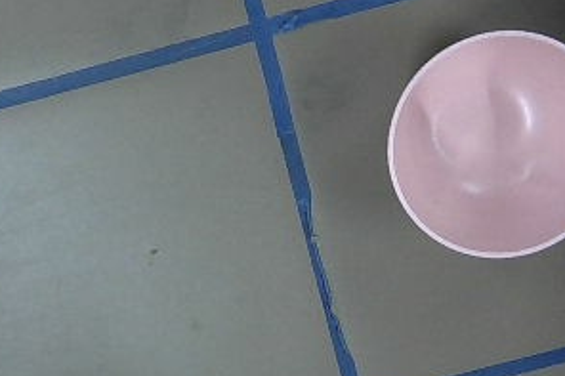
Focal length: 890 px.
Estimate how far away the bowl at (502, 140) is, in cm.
47.9
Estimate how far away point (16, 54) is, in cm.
49.5
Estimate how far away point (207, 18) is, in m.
0.495
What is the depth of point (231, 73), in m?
0.501
